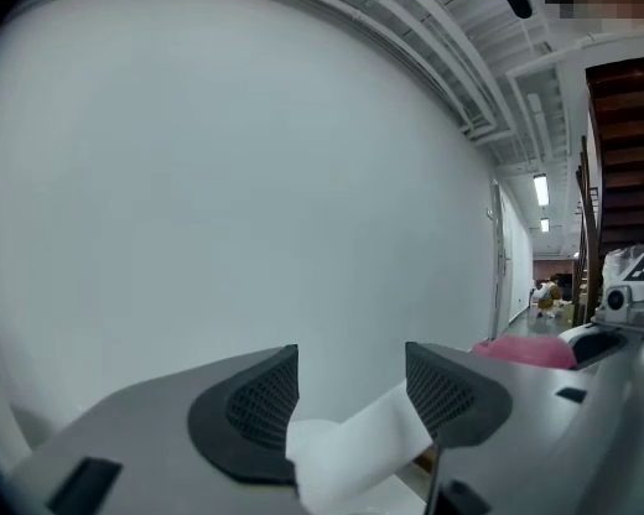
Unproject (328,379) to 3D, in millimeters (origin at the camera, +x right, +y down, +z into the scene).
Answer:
(14, 460, 632)

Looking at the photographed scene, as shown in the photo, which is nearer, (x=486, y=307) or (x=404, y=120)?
(x=404, y=120)

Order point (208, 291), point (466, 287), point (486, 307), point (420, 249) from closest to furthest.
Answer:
1. point (208, 291)
2. point (420, 249)
3. point (466, 287)
4. point (486, 307)

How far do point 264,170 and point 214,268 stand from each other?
33.2 centimetres

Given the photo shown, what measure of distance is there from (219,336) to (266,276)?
22.4 cm

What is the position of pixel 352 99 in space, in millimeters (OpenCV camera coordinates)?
(120, -755, 726)

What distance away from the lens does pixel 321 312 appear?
0.635 m

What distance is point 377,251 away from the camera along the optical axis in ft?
2.466

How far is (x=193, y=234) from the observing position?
0.480 m

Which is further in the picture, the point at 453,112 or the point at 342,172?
the point at 453,112

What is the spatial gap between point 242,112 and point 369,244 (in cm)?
67.5

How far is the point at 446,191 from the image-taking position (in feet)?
3.414

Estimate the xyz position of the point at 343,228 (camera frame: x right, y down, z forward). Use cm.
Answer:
(7.9, -10.9, 68.4)

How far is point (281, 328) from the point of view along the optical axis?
576mm

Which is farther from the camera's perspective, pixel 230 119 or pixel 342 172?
pixel 342 172

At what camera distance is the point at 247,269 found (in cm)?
54.1

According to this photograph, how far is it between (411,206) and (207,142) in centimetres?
90.0

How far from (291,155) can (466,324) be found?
158.2 centimetres

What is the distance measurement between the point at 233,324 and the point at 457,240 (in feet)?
4.428

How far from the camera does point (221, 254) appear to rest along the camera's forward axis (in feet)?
1.679

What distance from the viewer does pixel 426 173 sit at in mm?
945

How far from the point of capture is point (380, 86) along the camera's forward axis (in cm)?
81.9

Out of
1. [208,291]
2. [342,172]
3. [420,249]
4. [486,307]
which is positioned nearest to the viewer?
[208,291]
